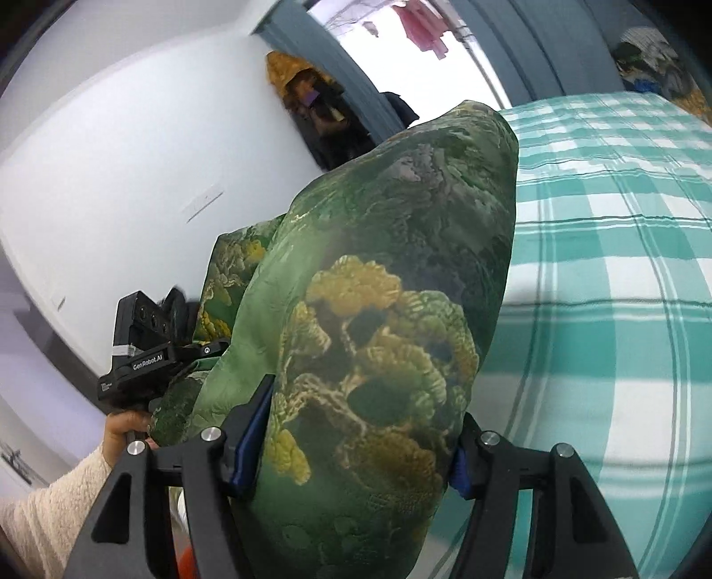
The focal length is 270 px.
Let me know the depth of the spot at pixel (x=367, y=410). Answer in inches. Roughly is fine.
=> 3
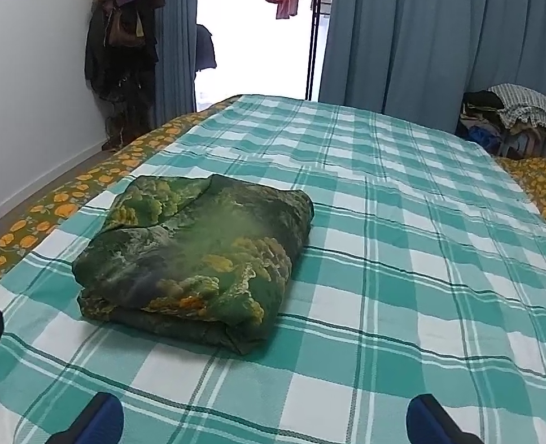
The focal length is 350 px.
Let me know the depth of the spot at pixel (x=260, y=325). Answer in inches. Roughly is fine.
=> 15
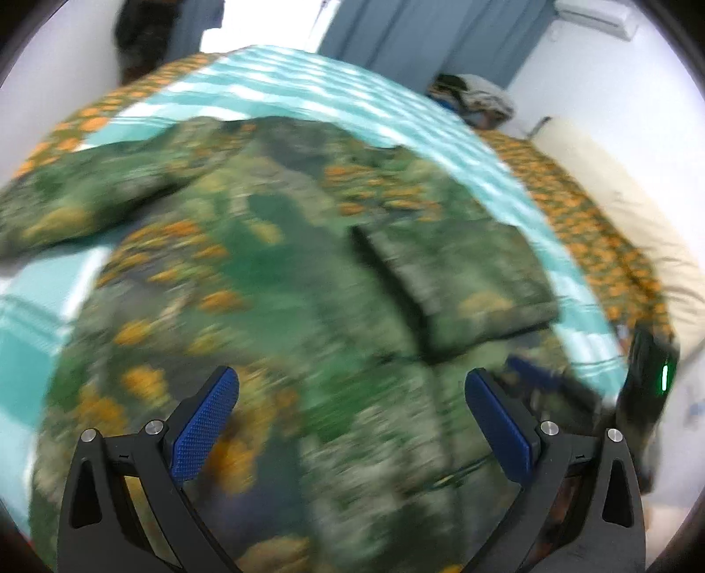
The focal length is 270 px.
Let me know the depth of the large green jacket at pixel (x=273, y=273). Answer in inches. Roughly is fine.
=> 8
